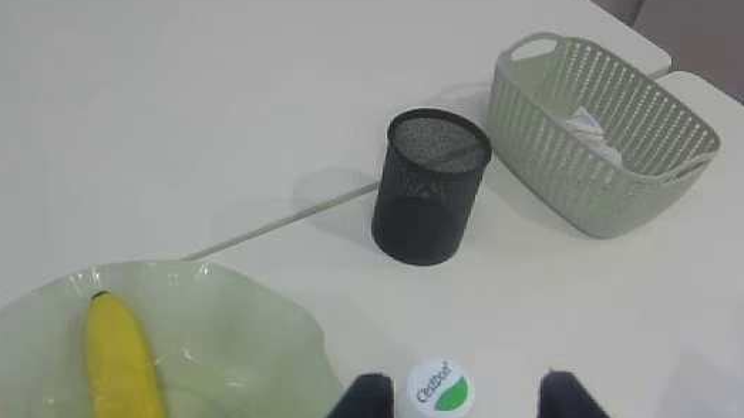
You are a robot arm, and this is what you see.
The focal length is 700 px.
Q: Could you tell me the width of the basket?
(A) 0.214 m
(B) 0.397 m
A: A
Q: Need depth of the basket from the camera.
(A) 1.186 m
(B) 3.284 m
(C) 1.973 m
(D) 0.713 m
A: D
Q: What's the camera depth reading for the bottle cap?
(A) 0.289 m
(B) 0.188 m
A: A
